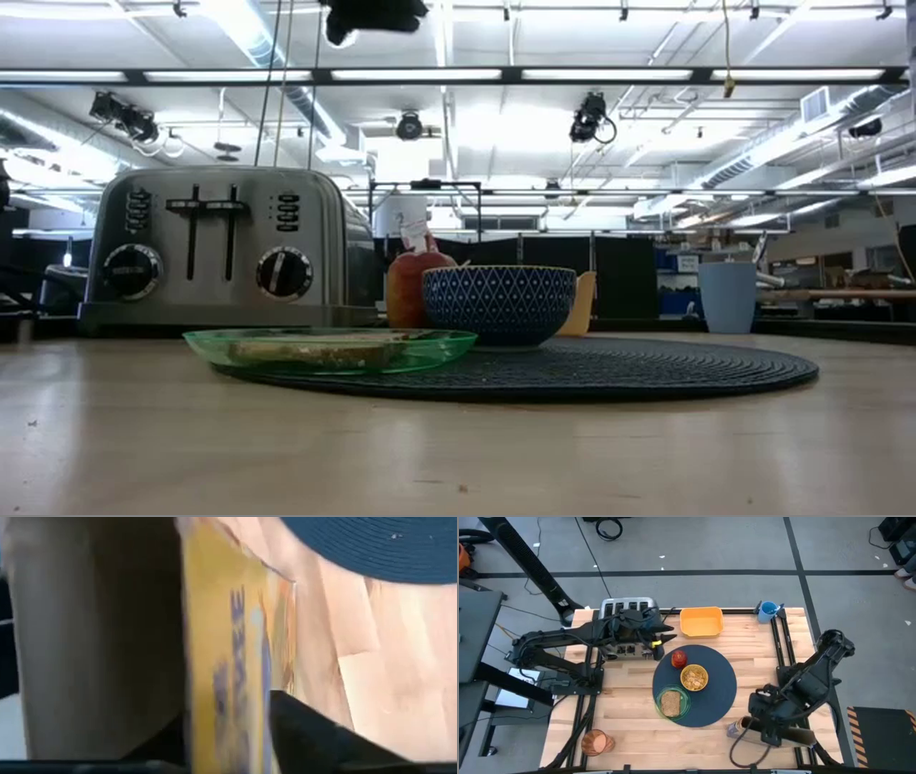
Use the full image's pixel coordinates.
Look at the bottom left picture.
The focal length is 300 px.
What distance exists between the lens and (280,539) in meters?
0.342

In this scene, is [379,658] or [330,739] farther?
[379,658]

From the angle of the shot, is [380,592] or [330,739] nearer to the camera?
[330,739]

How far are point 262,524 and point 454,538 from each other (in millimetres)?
193

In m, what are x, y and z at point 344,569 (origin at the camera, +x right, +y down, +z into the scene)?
(0.127, -0.084, 0.331)

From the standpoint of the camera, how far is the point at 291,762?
0.279 feet

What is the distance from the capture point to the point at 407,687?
1.094ft

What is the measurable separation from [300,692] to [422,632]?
0.146 metres

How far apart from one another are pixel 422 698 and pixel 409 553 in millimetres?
157

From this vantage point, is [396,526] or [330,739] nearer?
[330,739]

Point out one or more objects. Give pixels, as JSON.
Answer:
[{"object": "yellow wall", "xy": [222, 655]}]

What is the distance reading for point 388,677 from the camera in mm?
337

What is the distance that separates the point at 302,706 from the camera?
0.294 feet

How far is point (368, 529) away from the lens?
316 millimetres

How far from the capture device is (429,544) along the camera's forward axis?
1.001 ft

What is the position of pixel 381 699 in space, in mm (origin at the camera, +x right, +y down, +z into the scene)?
(174, 62, 342)

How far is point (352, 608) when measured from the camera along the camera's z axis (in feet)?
1.099

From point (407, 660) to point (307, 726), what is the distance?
30.8cm
